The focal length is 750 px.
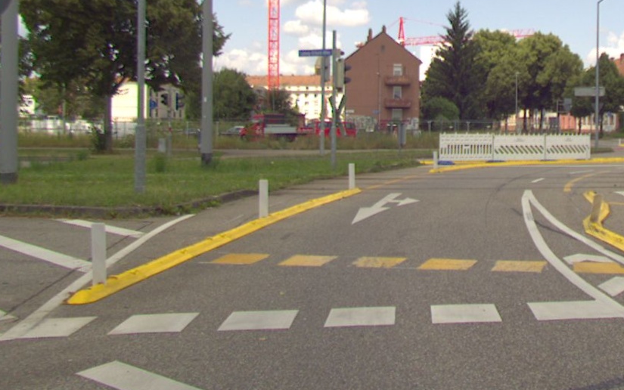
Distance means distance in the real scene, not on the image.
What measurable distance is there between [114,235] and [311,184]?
898cm

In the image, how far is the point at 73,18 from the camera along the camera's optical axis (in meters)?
39.5

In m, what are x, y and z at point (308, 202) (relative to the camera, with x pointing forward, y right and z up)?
(13.90, -0.01, -0.11)

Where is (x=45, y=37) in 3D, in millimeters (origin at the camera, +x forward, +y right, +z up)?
(38582, -12463, 7435)

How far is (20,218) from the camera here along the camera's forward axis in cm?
1218

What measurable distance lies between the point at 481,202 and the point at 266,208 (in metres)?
3.60

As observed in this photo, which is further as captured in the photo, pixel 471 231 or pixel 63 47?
pixel 63 47

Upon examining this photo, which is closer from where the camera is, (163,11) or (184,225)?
(184,225)

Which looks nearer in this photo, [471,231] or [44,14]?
[471,231]

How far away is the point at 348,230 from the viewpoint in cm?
992

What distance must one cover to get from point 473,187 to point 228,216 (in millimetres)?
6469

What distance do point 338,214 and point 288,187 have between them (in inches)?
237

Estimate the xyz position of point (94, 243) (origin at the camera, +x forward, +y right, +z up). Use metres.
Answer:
(9.67, -2.50, -0.53)

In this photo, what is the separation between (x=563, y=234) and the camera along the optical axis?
874 centimetres

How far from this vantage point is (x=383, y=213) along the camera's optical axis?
11.4 metres

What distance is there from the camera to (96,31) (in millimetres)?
39133

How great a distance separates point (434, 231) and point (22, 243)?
4978 mm

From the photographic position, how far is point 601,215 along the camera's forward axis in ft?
30.5

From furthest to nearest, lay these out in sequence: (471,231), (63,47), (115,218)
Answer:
(63,47) → (115,218) → (471,231)

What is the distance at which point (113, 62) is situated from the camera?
40638 millimetres

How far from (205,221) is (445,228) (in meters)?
3.56

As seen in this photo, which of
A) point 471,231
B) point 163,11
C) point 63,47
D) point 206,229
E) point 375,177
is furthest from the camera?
point 63,47

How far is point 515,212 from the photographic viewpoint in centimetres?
1128
